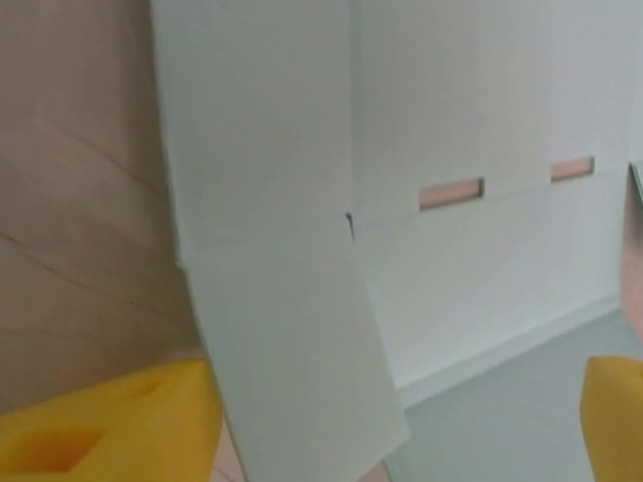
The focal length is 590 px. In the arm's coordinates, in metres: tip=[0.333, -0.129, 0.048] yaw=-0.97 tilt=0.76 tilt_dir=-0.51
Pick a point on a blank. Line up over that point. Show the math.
Blank: at (495, 27)
Spot straight below the gripper: (329, 347)
Gap right in the picture: about 0.052 m
Gap up in the picture: about 0.059 m
Picture right, in the arm's axes = (cos(yaw), sin(yaw)) = (cos(-0.97), sin(-0.97)) = (0.565, -0.825)
Picture up, in the arm's axes = (-sin(yaw), cos(yaw)) = (0.825, 0.565)
Move = gap right * picture right + gap up * picture up = 0.052 * (0.565, -0.825) + 0.059 * (0.825, 0.565) = (0.078, -0.010) m
Target = tip + move = (0.333, -0.129) + (0.078, -0.010) = (0.411, -0.139) m
Distance to move = sqrt(0.078^2 + (-0.010)^2) = 0.079 m
Lined up before moving (within 0.02 m)? 0.079 >= 0.02, so no
